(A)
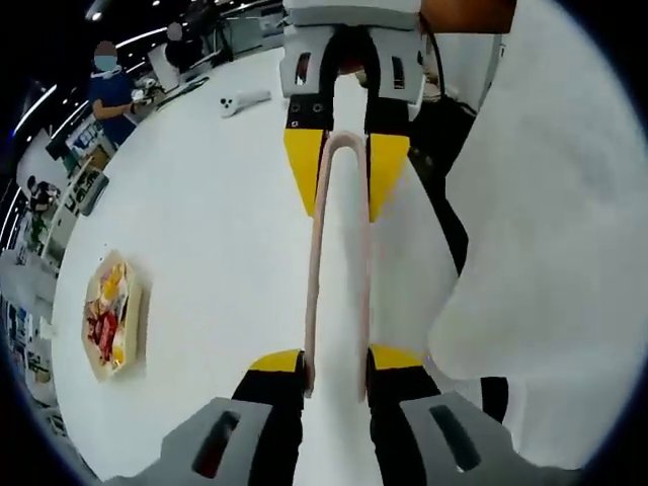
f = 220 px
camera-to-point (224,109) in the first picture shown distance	390 millimeters
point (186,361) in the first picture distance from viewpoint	165 millimeters
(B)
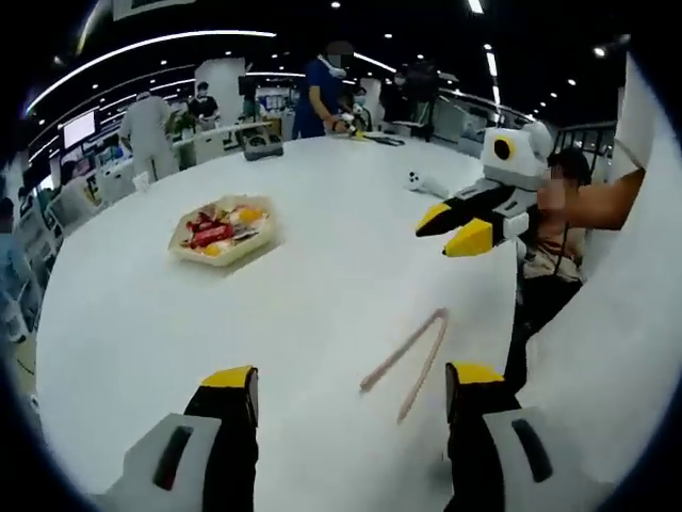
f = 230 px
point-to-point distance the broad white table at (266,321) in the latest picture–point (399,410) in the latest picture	168 millimeters
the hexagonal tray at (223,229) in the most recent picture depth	328 millimeters
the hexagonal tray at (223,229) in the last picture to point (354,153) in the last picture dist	790 millimeters
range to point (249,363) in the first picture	164 millimeters
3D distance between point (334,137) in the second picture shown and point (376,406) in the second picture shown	1503 millimeters
